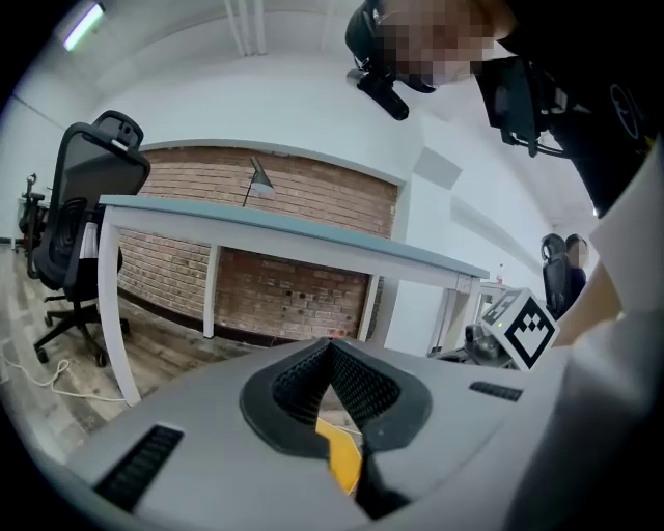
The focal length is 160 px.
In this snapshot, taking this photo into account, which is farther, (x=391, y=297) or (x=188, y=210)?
(x=391, y=297)

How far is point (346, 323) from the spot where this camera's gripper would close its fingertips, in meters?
1.059

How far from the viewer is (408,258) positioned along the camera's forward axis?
304 millimetres

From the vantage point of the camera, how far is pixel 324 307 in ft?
3.481

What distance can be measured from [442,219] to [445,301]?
0.662m

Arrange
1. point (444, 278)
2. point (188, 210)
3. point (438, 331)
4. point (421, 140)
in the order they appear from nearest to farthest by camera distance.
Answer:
point (188, 210), point (444, 278), point (421, 140), point (438, 331)

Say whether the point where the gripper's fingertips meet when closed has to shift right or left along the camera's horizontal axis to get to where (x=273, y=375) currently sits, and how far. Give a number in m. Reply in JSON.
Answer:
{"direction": "left", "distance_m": 0.034}

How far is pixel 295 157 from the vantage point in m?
1.020

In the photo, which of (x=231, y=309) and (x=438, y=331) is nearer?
(x=231, y=309)

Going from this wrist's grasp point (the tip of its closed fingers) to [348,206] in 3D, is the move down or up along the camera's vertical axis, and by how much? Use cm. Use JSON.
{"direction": "up", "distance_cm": 45.0}

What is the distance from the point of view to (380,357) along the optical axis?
7.9 cm

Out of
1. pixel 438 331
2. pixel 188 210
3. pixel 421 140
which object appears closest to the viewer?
pixel 188 210

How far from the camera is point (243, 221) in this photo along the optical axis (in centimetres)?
24.0

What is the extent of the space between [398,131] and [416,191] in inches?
23.44

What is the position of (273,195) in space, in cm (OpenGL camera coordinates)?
(-39.0, 45.9, -100.3)

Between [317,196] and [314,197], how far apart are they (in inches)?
0.93

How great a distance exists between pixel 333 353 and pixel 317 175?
46.35 inches

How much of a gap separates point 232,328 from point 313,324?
0.580 metres

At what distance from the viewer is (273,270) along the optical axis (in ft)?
3.294

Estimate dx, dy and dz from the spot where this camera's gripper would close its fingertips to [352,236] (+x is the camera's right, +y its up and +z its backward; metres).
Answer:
(0.031, 0.097, -0.161)

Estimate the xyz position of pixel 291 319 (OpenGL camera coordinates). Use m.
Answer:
(-0.268, -0.402, -1.025)

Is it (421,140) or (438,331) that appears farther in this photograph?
(438,331)

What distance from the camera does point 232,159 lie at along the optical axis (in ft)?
3.088

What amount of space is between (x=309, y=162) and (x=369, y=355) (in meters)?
1.252

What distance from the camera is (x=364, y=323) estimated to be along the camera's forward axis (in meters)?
1.056

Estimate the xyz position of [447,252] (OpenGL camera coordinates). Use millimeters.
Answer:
(879, 68, -1009)

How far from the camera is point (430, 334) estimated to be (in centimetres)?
99.6
